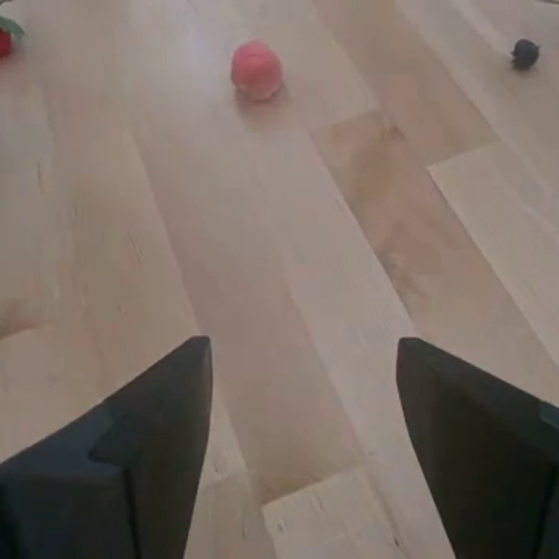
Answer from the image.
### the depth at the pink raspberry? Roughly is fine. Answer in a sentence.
It's about 28 cm away.

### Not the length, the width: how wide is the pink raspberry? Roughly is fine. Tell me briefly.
3 cm or so.

